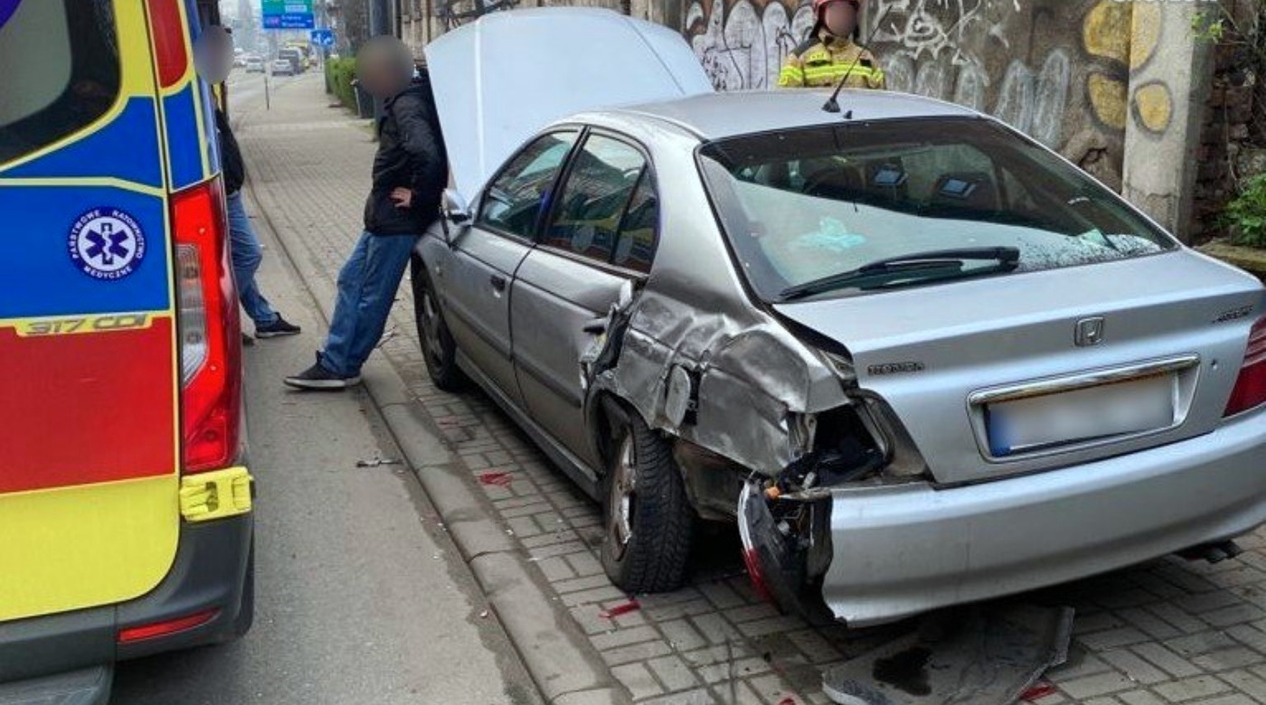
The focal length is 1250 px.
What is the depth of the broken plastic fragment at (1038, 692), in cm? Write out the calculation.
Endpoints: (1020, 698), (1055, 685)
Physical size ≈ 10.5 cm
Size in the image = √((1055 − 1020)² + (698 − 685)²) = 37 px
Depth = focal length × physical size / size in the image = 1250 × 10.5 / 37 = 354.7 cm
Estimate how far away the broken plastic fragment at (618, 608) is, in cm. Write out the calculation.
Endpoints: (600, 616), (640, 602)
Physical size ≈ 14.0 cm
Size in the image = √((640 − 600)² + (616 − 602)²) = 42 px
Depth = focal length × physical size / size in the image = 1250 × 14.0 / 42 = 416.7 cm
